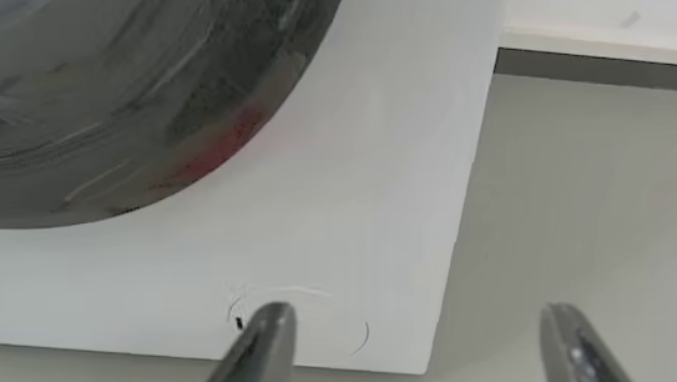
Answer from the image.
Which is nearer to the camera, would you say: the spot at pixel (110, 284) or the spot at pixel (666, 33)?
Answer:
Should be the spot at pixel (110, 284).
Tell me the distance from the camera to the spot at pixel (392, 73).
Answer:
I'd estimate 335 millimeters.
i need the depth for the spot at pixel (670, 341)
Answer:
Approximately 618 millimeters.
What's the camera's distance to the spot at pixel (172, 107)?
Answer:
310 millimeters.
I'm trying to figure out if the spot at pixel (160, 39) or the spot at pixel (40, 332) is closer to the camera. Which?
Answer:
Closer: the spot at pixel (160, 39)
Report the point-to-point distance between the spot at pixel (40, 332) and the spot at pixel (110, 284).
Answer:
Estimated: 98 millimeters.
